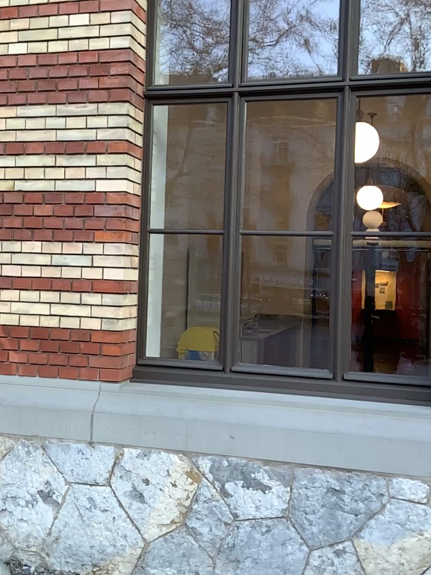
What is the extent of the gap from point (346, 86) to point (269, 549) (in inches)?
95.4

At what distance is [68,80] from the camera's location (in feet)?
12.9

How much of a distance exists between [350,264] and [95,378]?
1.52 m

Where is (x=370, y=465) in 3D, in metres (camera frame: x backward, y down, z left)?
(-3.49, 0.86, -0.74)

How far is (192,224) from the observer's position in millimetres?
4437

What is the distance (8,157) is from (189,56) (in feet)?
4.30

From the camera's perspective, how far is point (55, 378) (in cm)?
396

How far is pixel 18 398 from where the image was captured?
3942 millimetres

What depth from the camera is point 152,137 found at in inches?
174

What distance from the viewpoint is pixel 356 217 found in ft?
12.6

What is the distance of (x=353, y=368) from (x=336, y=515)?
763 millimetres

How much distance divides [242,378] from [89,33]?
2102 mm

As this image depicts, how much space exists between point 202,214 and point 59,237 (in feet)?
3.16

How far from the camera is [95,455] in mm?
3801

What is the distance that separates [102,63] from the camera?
3895 millimetres

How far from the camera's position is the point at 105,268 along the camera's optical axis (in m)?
3.90

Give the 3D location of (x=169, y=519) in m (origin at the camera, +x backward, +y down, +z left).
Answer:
(-3.72, 1.20, 0.24)

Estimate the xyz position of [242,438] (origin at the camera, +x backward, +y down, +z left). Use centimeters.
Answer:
(-363, 76, -14)
